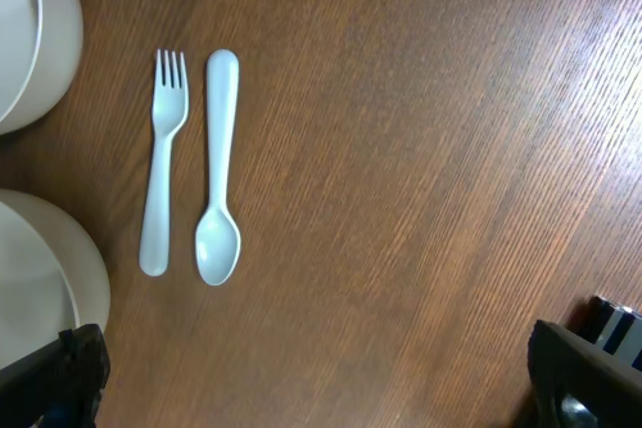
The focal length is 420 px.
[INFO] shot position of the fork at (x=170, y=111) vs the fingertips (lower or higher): higher
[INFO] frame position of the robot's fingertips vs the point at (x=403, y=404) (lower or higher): higher
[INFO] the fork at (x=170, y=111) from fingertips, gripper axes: left: 9.7 cm, then up: 0.4 cm, then forward: 21.5 cm
